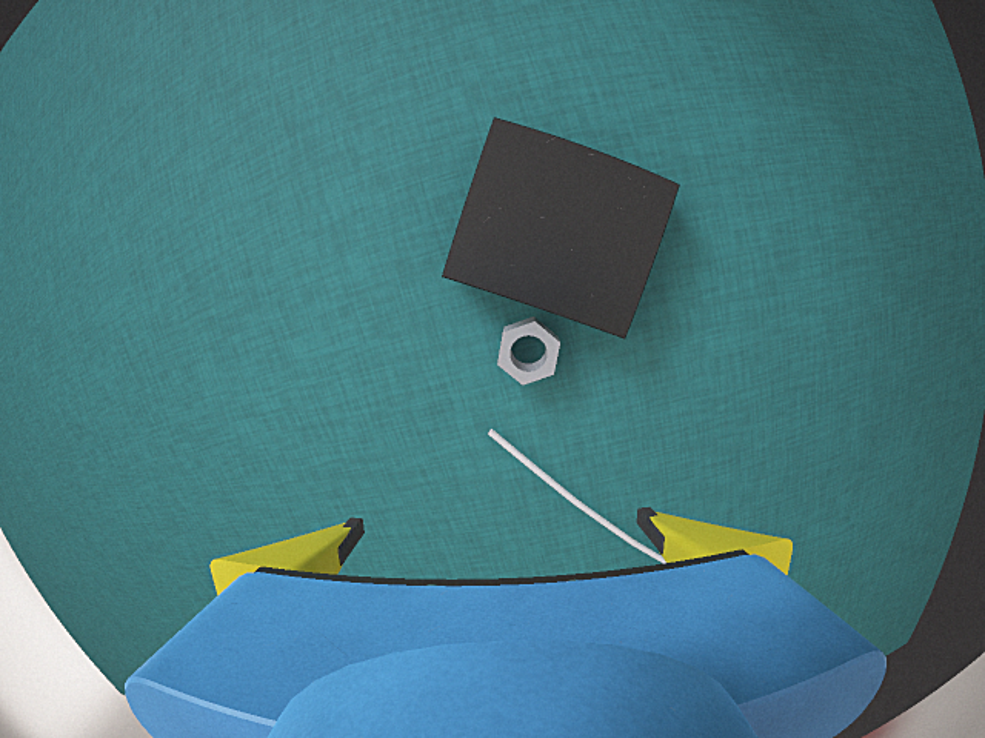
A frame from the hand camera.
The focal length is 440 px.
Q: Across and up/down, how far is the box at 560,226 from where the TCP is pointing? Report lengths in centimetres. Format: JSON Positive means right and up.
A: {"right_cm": 3.1, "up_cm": 12.9}
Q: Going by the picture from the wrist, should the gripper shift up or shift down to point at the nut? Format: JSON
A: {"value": "up"}
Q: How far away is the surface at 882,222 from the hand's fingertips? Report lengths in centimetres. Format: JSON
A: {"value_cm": 32.6}
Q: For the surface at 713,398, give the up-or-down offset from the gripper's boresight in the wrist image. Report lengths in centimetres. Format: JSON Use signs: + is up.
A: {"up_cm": 3.6}
